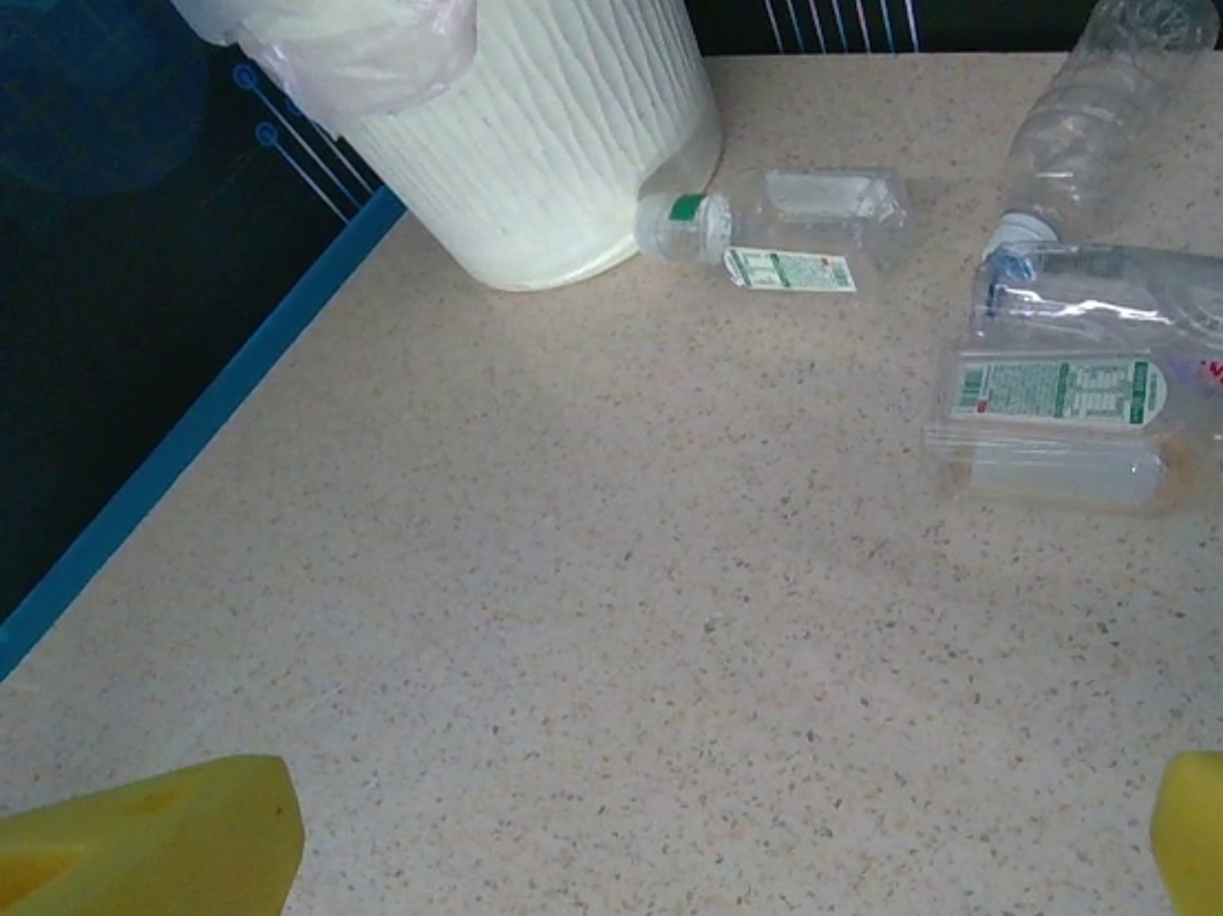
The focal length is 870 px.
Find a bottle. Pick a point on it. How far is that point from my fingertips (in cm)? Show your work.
Where the fingertips would meet: at (722, 797), depth ~ 9.3 cm
Bottle: at (787, 230), depth ~ 46.2 cm
Forward = object depth - fingertip depth = 46.2 - 9.3 = 36.9 cm
Right of the fingertips ~ 4.0 cm
Down from the fingertips ~ -16.6 cm
Total distance = sqrt(forward**2 + right**2 + down**2) = sqrt(36.9**2 + 4.0**2 + (-16.6)**2) = 40.7 cm
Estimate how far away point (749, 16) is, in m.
0.642
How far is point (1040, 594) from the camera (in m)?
0.354
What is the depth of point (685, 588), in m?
0.418
